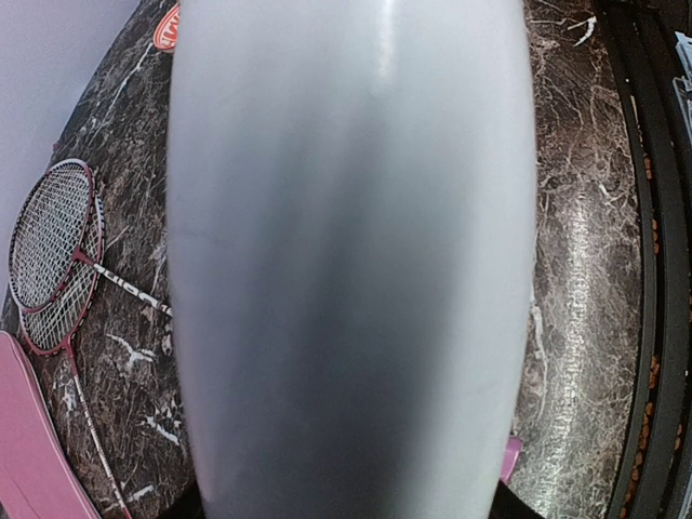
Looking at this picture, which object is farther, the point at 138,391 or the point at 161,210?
the point at 161,210

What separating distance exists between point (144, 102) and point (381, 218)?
0.453m

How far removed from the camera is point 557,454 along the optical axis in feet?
0.550

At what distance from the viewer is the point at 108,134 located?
0.390 metres

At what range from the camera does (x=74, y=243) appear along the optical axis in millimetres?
347

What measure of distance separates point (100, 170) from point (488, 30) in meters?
0.455

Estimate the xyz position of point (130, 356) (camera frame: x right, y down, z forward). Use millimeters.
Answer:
(-178, 82, 279)

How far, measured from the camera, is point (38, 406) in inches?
11.40

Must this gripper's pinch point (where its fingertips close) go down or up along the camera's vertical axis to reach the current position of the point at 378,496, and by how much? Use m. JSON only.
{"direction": "up", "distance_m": 0.016}

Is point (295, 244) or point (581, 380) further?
point (581, 380)

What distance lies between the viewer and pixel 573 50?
23.1 centimetres

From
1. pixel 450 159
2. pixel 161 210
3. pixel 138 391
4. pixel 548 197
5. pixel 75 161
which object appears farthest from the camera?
pixel 75 161

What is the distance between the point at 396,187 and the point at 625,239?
8.86 inches

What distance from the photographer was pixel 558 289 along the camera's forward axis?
0.194 m

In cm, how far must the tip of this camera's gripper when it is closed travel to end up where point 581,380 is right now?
16.3

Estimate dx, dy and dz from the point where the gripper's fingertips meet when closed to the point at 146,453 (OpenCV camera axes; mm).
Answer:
(-159, 104, 156)

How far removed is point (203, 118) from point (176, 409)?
0.865 ft

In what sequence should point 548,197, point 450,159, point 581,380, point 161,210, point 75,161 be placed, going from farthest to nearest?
point 75,161 → point 161,210 → point 548,197 → point 581,380 → point 450,159

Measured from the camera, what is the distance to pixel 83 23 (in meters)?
0.454

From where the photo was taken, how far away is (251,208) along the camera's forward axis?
5.0 cm

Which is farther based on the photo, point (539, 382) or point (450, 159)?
point (539, 382)

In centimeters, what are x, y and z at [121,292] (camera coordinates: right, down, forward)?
(-19.9, 2.9, 30.3)

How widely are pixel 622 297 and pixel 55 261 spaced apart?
534mm

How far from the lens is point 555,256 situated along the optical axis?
7.88 inches

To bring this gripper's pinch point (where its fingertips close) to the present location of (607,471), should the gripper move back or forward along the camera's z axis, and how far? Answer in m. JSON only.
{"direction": "forward", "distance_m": 0.061}

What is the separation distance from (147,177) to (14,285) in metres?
0.276

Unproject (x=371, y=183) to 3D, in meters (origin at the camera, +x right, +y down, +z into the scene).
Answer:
(0.004, -0.010, 0.047)
